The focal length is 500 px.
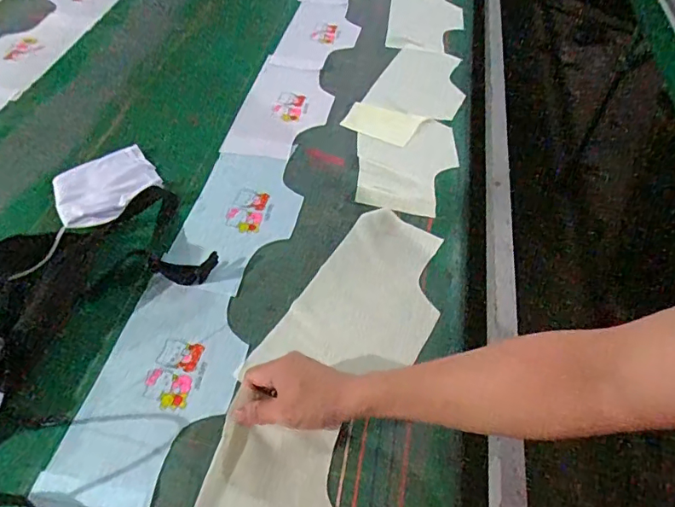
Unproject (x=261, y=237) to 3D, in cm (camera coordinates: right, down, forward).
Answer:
(-10.6, -2.2, 70.2)

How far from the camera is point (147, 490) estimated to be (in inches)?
19.62

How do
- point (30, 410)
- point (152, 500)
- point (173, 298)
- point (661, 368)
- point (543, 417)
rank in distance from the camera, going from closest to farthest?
1. point (661, 368)
2. point (543, 417)
3. point (152, 500)
4. point (30, 410)
5. point (173, 298)

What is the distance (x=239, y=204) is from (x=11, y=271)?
0.301 metres

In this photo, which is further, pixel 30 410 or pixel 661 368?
pixel 30 410

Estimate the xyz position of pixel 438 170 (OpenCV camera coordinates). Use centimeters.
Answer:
(16.2, -13.3, 80.7)

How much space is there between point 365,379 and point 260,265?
0.243 metres

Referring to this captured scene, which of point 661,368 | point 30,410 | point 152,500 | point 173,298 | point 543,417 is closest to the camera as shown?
point 661,368

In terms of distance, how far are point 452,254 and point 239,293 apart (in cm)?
29.1

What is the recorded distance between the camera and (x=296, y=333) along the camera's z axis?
0.613m

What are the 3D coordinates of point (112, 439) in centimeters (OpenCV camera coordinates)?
(-23.4, 19.4, 52.5)

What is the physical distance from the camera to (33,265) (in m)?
0.634

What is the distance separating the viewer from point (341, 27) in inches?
42.24

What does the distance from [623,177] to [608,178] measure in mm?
31

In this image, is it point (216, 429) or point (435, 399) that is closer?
point (435, 399)

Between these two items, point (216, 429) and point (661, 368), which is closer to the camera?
point (661, 368)

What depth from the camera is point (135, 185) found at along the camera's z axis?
751 millimetres

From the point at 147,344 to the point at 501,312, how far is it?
1.476 feet

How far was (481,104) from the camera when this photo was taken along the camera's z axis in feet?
3.059

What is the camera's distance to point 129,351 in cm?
58.5

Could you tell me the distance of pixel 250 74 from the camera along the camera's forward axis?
1.076 m

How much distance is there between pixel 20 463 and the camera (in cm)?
51.5

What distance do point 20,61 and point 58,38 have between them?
96 mm
